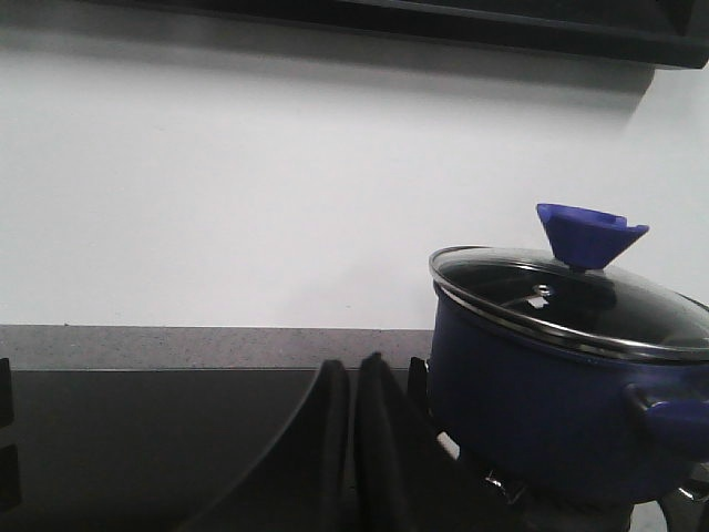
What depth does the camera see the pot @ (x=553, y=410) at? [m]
0.266 metres

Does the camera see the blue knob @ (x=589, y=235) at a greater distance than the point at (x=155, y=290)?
No

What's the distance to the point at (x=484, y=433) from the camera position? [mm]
293 millimetres

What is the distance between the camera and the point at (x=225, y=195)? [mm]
534 millimetres

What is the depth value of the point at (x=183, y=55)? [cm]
49.3 centimetres

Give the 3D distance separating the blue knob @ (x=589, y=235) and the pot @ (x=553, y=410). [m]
0.093 metres

